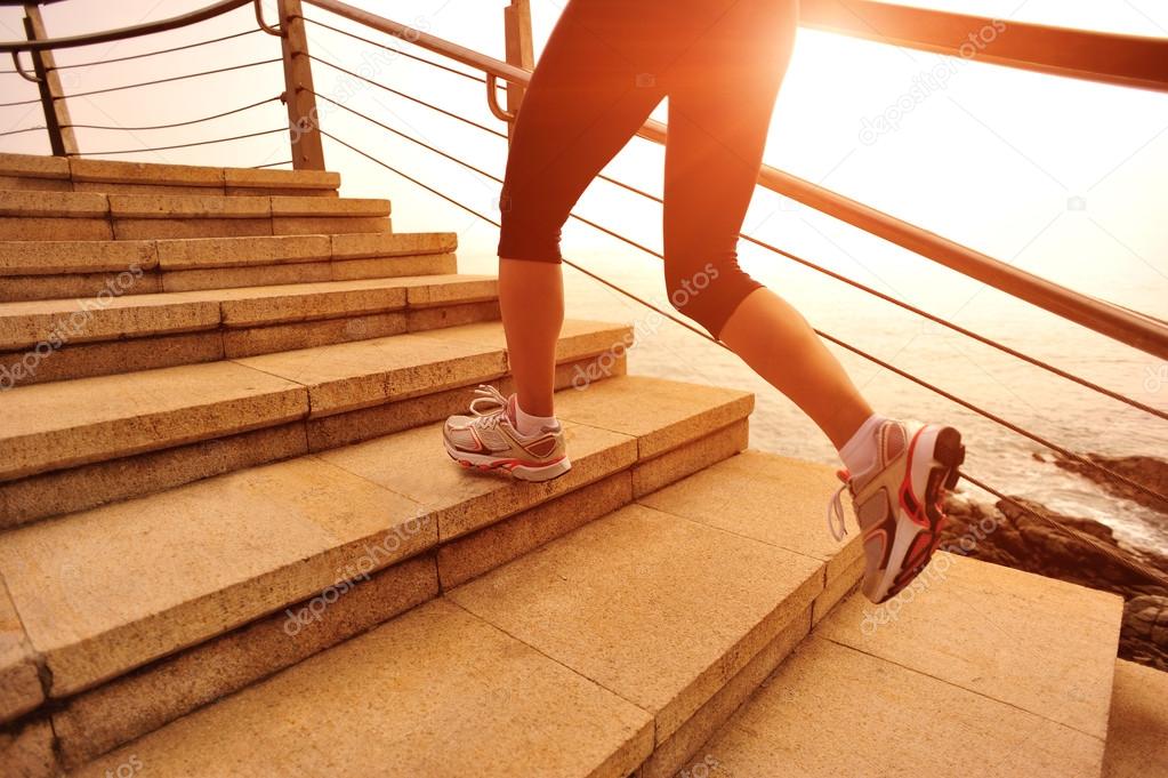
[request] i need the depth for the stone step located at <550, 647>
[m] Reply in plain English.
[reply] In camera coordinates, the stone step located at <550, 647> has a depth of 1.212 m.
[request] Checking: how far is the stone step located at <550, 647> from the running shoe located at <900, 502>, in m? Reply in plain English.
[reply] The stone step located at <550, 647> and the running shoe located at <900, 502> are 0.586 m apart.
